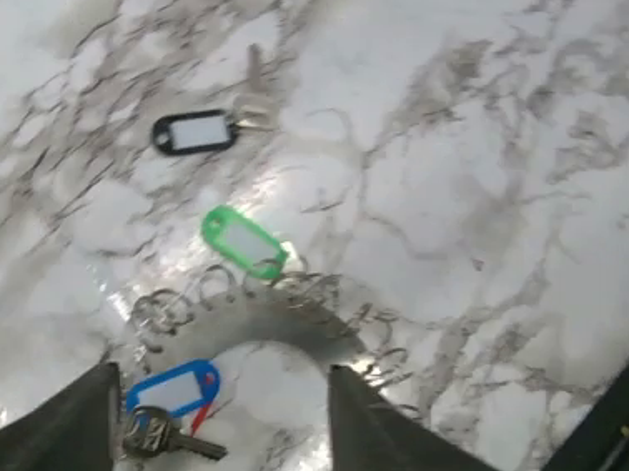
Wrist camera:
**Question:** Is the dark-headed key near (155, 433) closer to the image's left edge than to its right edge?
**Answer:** Yes

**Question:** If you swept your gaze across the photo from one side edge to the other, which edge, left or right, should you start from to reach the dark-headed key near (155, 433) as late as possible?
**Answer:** Right

